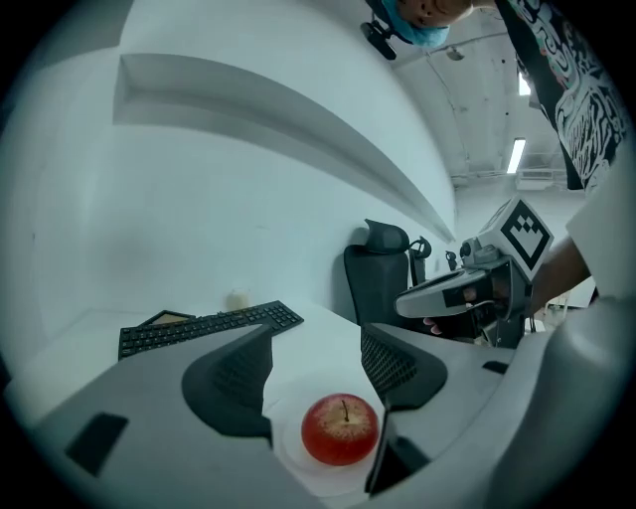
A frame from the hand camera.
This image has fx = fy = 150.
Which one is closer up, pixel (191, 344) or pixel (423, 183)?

Pixel (191, 344).

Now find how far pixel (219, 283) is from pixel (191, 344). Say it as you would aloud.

Forty-six centimetres.

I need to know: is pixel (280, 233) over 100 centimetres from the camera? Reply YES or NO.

NO.

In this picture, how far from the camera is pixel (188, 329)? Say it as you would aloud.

Twenty-five centimetres.

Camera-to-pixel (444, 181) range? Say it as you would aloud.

One hundred seventy-eight centimetres.

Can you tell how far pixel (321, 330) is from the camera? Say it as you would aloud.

Forty centimetres.

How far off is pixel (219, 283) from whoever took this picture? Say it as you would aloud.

Forty-two centimetres.

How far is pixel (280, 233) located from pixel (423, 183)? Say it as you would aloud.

One hundred twenty-seven centimetres.

